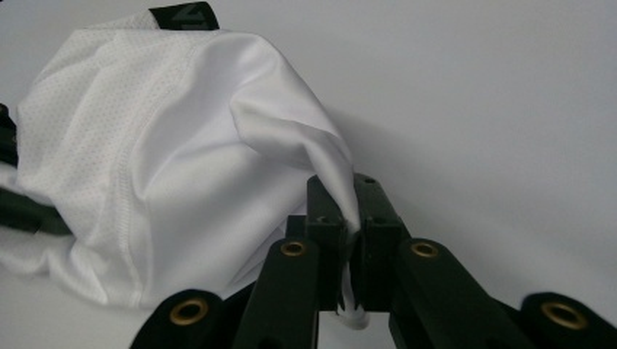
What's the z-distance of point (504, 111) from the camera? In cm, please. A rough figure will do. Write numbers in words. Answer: Eighteen centimetres
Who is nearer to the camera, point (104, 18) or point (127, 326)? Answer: Point (127, 326)
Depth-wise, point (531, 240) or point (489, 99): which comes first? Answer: Point (531, 240)
